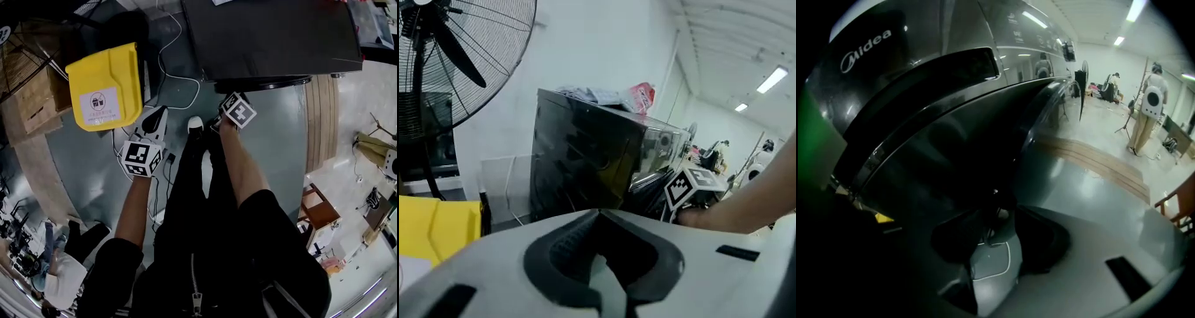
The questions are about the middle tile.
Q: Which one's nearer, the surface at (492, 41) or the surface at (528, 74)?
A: It's the surface at (492, 41).
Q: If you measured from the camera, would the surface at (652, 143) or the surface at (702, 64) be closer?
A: The surface at (652, 143) is nearer.
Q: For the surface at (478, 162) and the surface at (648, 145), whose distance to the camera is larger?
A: The surface at (478, 162) lies farther out.
